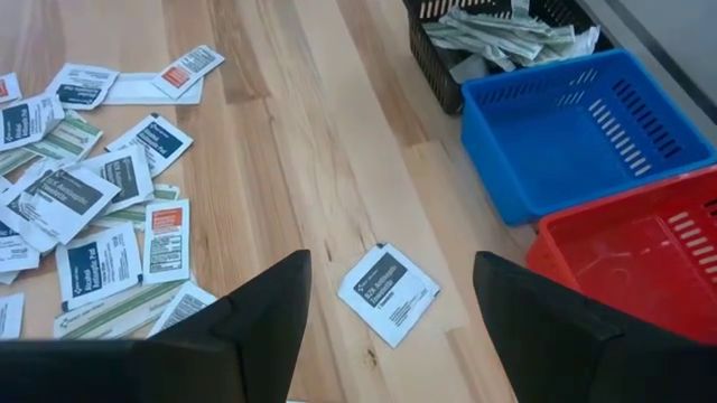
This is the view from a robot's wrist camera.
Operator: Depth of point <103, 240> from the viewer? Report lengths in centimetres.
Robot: Around 26.0 cm.
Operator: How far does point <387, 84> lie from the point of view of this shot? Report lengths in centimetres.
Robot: That's 34.1 cm.
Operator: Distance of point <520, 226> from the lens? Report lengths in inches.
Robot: Somewhere near 11.2 in.
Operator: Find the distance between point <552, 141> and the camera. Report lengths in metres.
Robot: About 0.319 m.
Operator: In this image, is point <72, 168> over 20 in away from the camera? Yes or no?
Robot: no
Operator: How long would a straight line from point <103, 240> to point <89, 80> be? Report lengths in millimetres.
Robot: 159 mm
